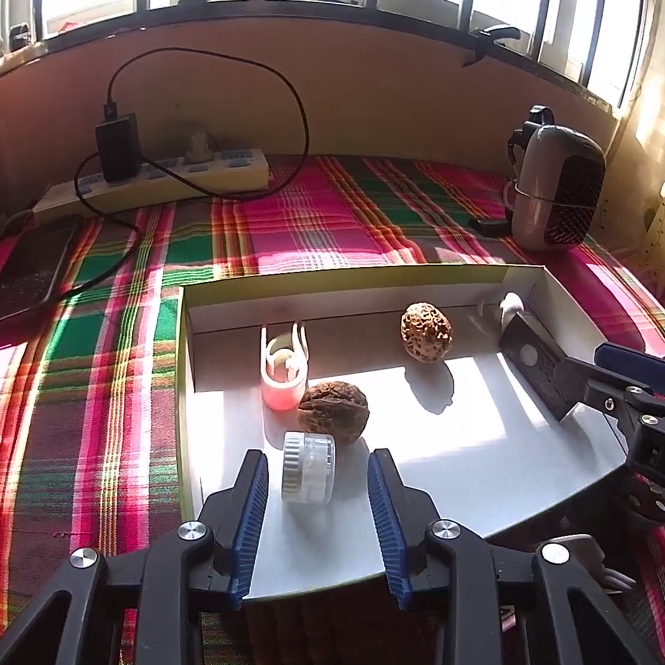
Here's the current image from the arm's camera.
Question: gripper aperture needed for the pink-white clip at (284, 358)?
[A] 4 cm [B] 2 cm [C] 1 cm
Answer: B

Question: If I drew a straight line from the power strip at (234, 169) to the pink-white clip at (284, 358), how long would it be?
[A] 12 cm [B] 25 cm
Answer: B

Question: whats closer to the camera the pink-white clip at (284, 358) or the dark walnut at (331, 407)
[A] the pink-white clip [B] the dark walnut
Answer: B

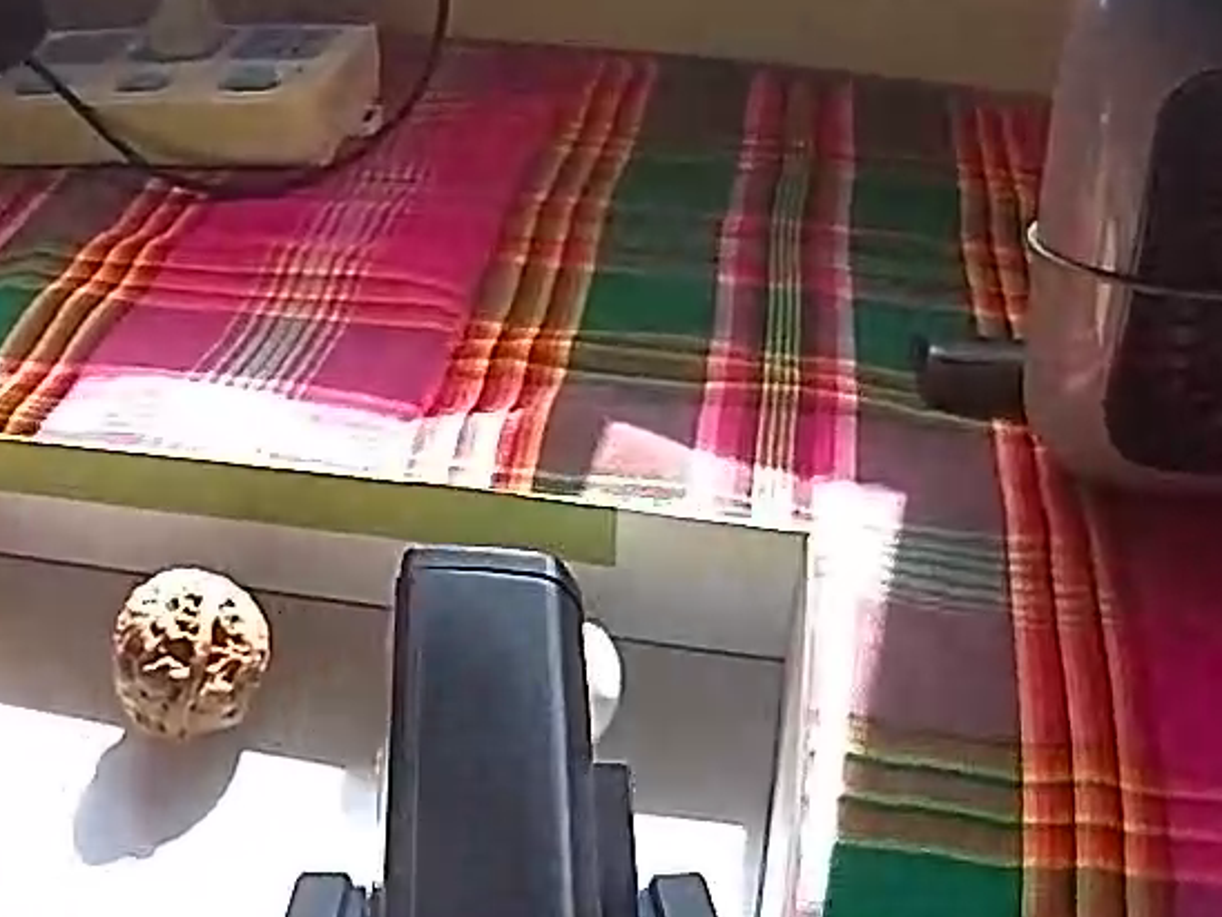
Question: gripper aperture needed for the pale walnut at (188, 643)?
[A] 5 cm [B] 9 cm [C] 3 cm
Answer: C

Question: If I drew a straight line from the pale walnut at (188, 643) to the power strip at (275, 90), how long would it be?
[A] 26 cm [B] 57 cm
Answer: A

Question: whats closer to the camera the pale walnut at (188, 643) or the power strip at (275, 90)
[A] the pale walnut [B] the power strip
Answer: A

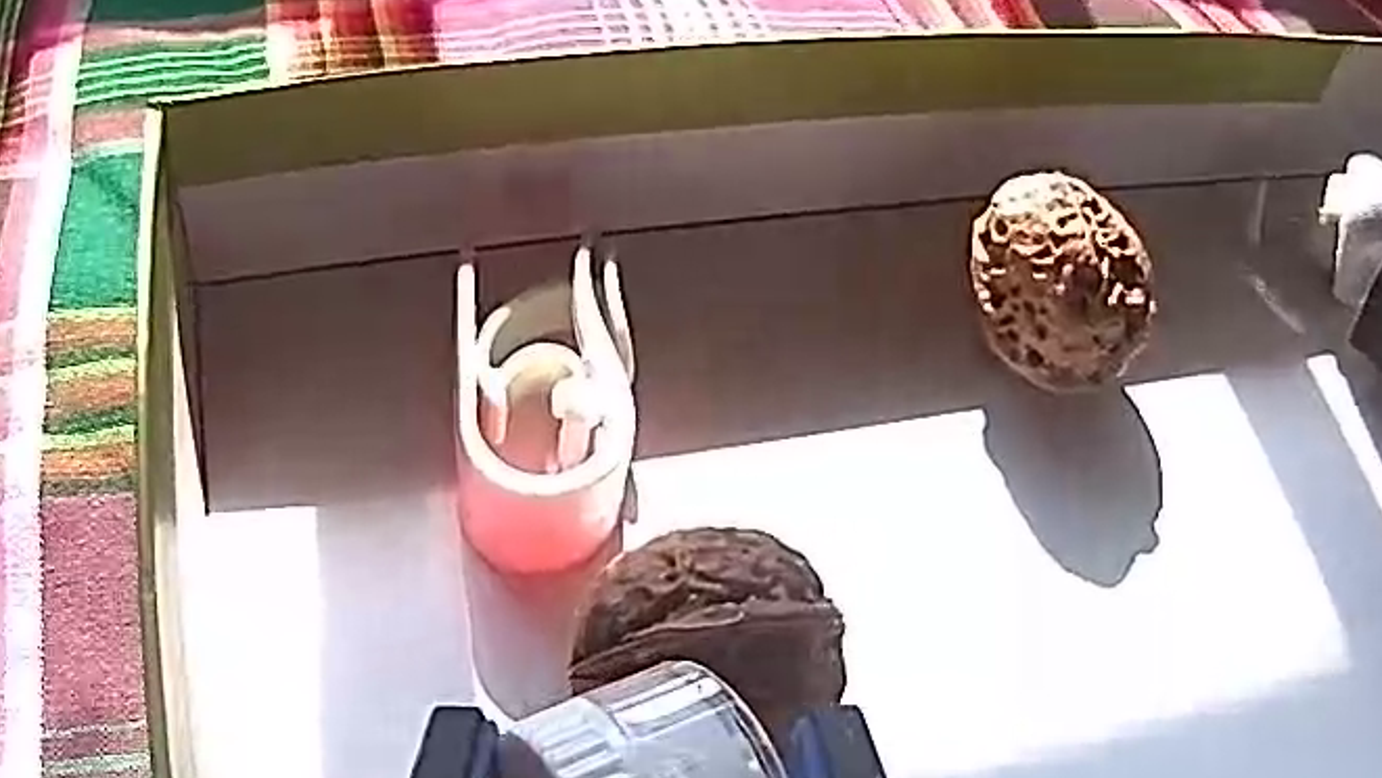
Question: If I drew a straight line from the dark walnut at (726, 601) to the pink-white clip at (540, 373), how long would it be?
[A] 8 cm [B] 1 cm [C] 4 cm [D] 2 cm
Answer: C

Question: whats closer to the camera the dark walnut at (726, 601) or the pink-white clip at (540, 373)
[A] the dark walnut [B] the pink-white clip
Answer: A

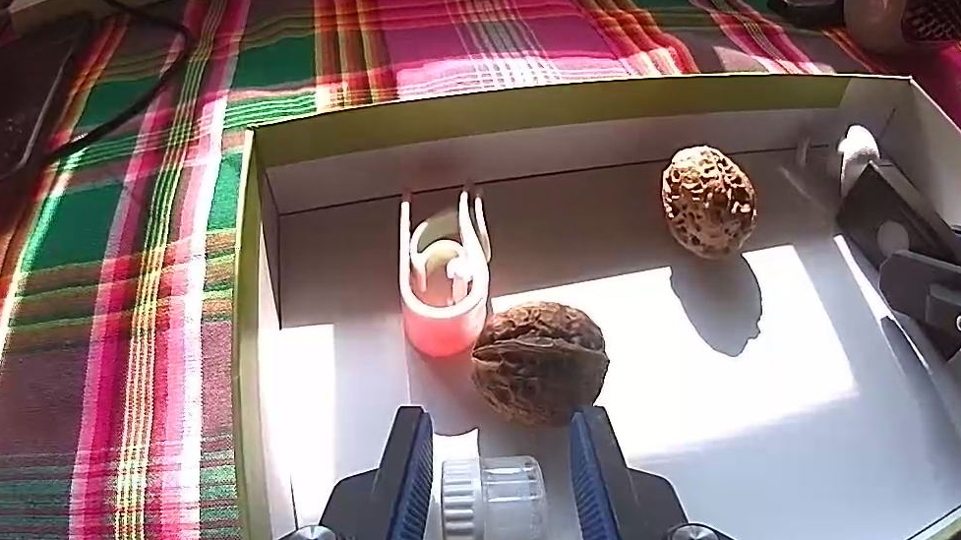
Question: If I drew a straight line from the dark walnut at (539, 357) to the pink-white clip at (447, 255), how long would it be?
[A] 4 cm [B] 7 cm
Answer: A

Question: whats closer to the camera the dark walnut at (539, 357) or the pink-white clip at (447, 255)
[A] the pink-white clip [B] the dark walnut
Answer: B

